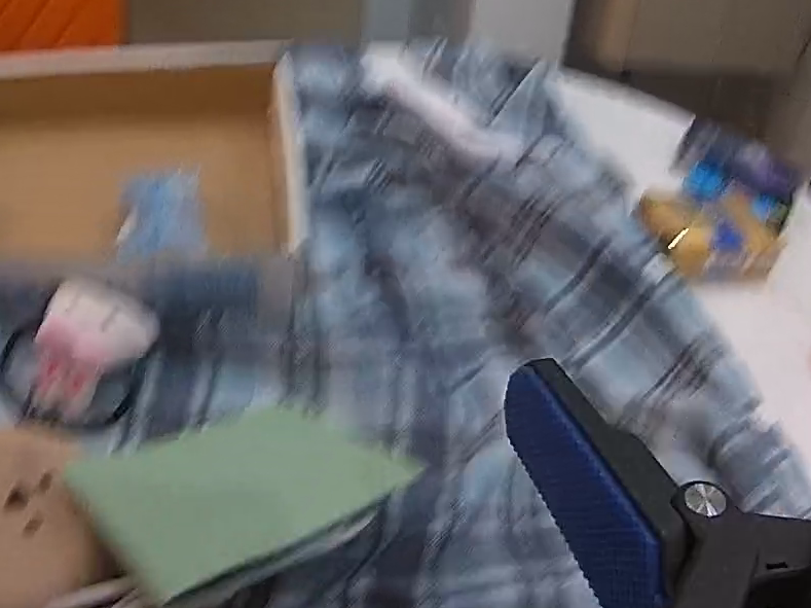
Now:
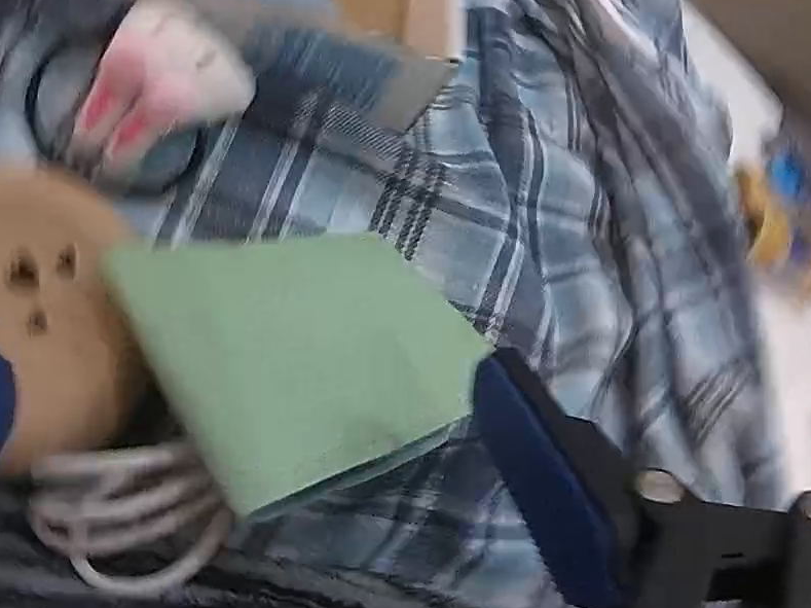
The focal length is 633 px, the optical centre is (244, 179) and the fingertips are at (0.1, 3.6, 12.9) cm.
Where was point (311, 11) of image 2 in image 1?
[185, 252]
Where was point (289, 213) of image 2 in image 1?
[211, 408]
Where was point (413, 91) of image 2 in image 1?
[281, 285]
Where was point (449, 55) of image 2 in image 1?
[293, 249]
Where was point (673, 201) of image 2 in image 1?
[563, 266]
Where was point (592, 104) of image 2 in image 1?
[474, 219]
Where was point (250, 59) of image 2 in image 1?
[150, 304]
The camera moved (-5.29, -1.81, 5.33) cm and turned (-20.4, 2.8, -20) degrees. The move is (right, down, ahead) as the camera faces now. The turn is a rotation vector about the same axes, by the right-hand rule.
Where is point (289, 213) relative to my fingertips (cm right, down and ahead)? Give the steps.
Match in image 1: (211, 408)
Lens distortion: small
Corrected for the turn = (211, 408) rotated by (20.4, -2.8, 20) degrees = (148, 150)
Shift in x = 148 − 289 = -141 px
Pixels from centre = 148 − 244 = -96 px
Depth = (focal length × move right − pixels from centre × move ahead) ÷ shift = (633 × (-5.29) − (-96) × 5.33) ÷ (-141) = (-3348.57 − (-511.68)) ÷ (-141) = -2836.89 ÷ (-141) = 20.1 cm
Right of the camera = (x − centre x) × depth ÷ focal length = (289 − 244) × 20.1 ÷ 633 = 1.4 cm
Down from the camera = (y − centre y) × depth ÷ focal length = (213 − 179) × 20.1 ÷ 633 = 1.1 cm
From the fingertips = (right, down, depth) − fingertips = (1.4, 1.1, 20.1) − (0.1, 3.6, 12.9) = (1.3, -2.5, 7.2) cm
Is that point where the fingertips would close? no
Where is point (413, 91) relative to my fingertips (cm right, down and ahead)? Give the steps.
Match in image 1: (281, 285)
Lens distortion: small
Corrected for the turn = (281, 285) rotated by (20.4, -2.8, 20) degrees = (251, 63)
Shift in x = 251 − 413 = -162 px
Pixels from centre = 251 − 244 = 7 px
Depth = (focal length × move right − pixels from centre × move ahead) ÷ shift = (633 × (-5.29) − 7 × 5.33) ÷ (-162) = (-3348.57 − 37.31) ÷ (-162) = -3385.88 ÷ (-162) = 20.9 cm
Right of the camera ≈ 5.8 cm
Down from the camera ≈ -3.0 cm
From the fingertips = (right, down, depth) − fingertips = (5.8, -3.0, 20.9) − (0.1, 3.6, 12.9) = (5.7, -6.6, 8.0) cm
Is that point where the fingertips would close? no
